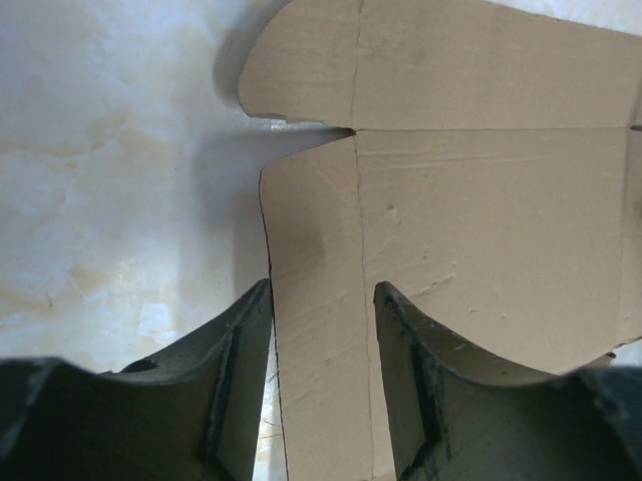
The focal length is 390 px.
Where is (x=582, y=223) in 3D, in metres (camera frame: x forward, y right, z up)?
(0.281, 0.186, 0.012)

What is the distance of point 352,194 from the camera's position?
0.17 m

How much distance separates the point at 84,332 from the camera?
0.16m

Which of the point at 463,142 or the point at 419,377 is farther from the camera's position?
the point at 463,142

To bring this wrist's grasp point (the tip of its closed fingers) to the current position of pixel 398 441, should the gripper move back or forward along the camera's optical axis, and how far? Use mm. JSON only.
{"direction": "back", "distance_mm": 44}

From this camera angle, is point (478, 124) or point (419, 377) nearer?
point (419, 377)

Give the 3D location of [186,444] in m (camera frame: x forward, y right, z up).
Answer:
(0.062, -0.022, -0.033)

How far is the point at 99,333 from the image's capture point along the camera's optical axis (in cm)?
16.4

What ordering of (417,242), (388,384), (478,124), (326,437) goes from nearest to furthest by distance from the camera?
(388,384) < (326,437) < (417,242) < (478,124)

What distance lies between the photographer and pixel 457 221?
8.38 inches

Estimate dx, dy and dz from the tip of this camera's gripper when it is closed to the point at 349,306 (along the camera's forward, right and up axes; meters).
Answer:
(0.029, 0.010, -0.010)

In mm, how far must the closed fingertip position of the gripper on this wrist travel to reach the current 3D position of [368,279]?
39

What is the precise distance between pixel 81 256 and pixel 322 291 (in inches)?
3.76

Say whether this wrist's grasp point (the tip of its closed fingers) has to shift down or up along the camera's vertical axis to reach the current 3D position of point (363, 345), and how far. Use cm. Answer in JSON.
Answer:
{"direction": "down", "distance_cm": 3.0}

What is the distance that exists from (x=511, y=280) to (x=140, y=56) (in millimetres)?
229

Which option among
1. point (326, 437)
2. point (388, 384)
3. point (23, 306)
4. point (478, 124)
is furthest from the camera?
point (478, 124)

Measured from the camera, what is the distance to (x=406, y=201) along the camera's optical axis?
192 mm

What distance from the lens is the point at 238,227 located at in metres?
0.18

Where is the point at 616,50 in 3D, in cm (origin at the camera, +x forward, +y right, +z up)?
(26.0, 19.5, 12.8)

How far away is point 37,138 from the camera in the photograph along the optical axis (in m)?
0.13

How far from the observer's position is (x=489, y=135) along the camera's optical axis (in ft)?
0.75

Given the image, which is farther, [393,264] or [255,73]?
[393,264]

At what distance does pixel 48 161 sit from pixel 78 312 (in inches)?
2.42

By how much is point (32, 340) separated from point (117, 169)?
7.7 cm

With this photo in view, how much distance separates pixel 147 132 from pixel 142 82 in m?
0.02

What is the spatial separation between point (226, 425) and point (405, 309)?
5.9 centimetres

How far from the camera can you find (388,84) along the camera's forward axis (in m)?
0.18
